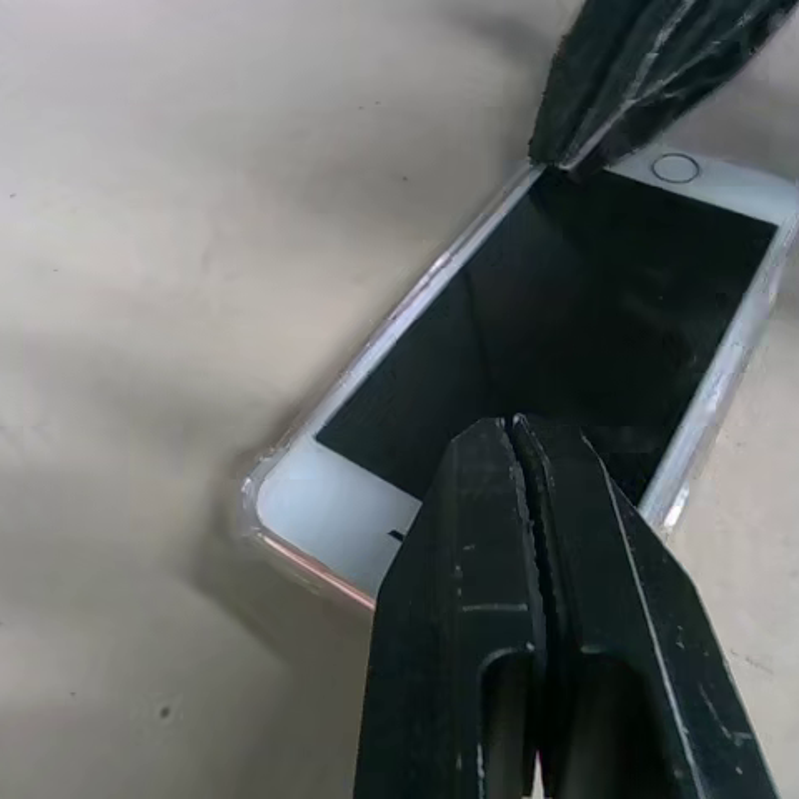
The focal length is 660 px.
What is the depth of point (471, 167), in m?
0.15
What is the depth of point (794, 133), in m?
0.17
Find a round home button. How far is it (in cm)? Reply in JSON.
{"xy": [673, 167], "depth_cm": 14.6}
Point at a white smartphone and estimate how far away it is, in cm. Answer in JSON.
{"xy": [570, 258], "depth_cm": 13.3}
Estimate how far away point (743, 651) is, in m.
0.10
